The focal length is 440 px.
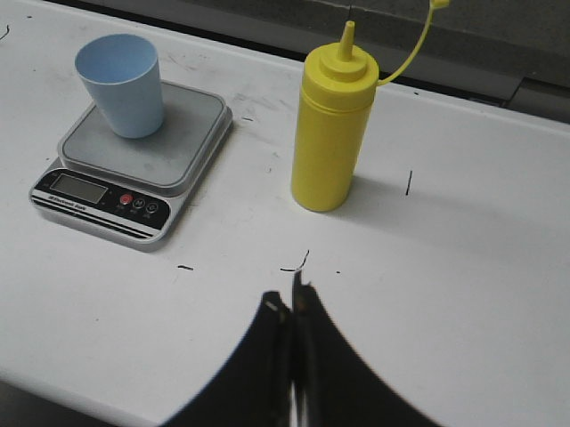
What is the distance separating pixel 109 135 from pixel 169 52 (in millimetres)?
203

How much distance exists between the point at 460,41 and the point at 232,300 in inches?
15.52

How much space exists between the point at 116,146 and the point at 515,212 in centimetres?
43.1

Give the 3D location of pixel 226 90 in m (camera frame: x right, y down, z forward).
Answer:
(-0.073, -0.148, 0.573)

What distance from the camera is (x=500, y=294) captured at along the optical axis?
421 mm

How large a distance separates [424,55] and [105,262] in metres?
0.444

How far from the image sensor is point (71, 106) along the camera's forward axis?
1.777 ft

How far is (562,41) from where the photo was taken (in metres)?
0.507

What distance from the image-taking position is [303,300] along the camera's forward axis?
0.343 ft

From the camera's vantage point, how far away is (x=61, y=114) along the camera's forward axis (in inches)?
20.96

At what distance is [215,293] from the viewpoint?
1.337ft

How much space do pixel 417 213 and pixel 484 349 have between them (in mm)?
149

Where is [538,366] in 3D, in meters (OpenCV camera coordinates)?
(0.221, 0.141, 0.381)

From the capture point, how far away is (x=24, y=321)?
38.3 centimetres

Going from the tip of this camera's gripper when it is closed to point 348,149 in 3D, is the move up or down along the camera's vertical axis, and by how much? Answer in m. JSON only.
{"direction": "up", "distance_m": 0.079}

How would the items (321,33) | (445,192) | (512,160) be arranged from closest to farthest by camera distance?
1. (445,192)
2. (512,160)
3. (321,33)

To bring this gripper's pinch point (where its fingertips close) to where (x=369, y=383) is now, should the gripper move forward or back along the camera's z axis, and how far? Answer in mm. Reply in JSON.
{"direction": "back", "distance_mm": 45}

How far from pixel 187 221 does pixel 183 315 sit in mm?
100

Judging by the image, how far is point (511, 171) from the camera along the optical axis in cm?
51.5

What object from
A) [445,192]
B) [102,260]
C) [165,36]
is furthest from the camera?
[165,36]

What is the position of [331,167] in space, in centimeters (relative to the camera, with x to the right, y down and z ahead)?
(4.5, -3.3, 40.0)

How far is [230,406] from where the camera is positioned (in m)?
0.065

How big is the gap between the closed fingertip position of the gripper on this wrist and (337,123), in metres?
0.259

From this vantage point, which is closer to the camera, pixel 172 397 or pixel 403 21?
pixel 172 397

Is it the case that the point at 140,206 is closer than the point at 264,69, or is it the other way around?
the point at 140,206

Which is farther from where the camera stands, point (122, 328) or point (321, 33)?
point (321, 33)

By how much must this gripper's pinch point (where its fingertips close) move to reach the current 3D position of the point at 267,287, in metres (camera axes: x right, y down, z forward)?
(-0.017, 0.048, 0.297)
